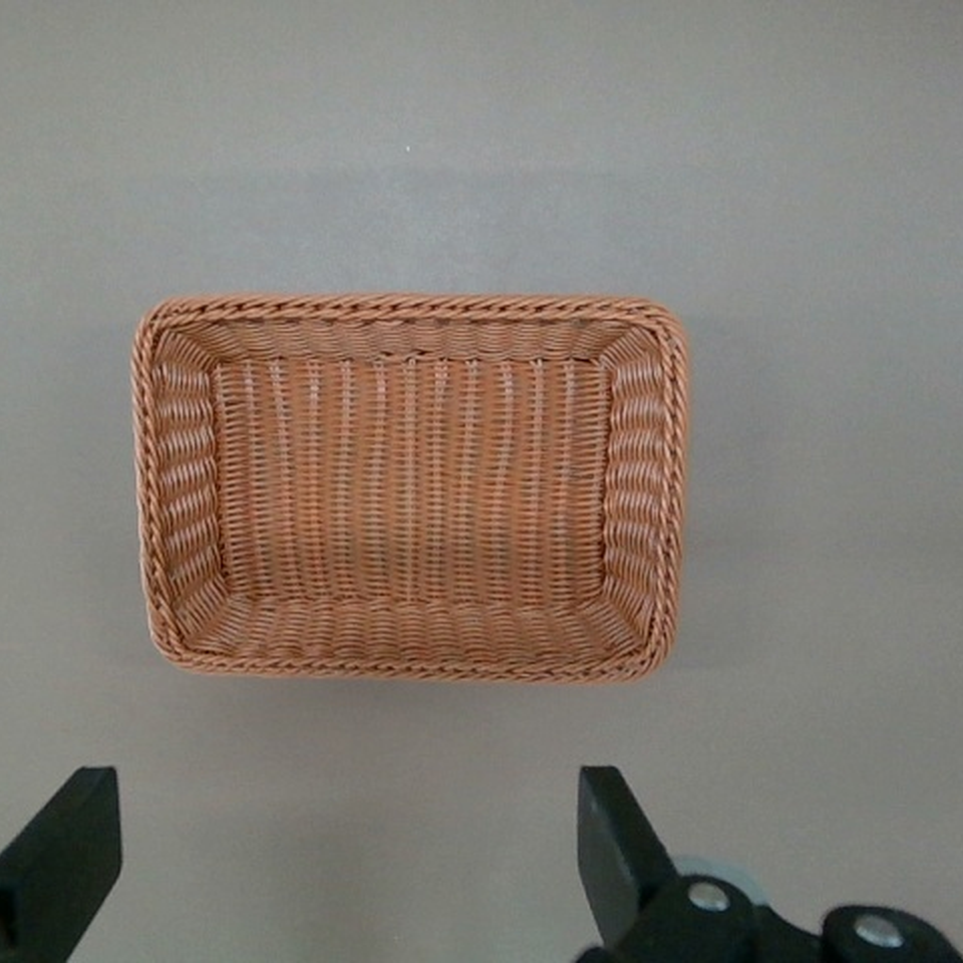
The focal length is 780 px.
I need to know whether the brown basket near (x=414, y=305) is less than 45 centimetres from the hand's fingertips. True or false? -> true
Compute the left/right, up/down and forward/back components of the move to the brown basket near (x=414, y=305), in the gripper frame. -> right: 1.9 centimetres, up: 14.7 centimetres, forward: 32.4 centimetres
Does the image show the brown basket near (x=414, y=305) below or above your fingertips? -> above
